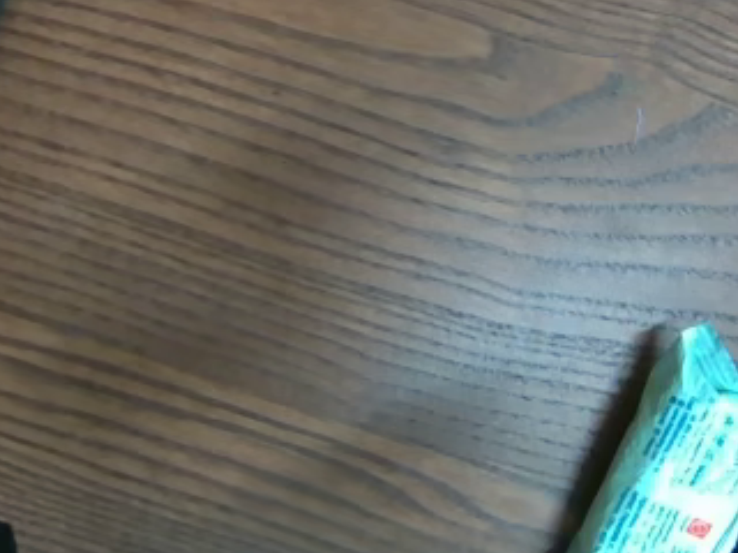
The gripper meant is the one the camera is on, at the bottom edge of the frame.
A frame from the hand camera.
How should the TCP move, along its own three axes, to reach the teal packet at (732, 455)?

Right by 0.091 m / down by 0.046 m / forward by 0.076 m

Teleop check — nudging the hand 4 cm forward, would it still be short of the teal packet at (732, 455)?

Yes

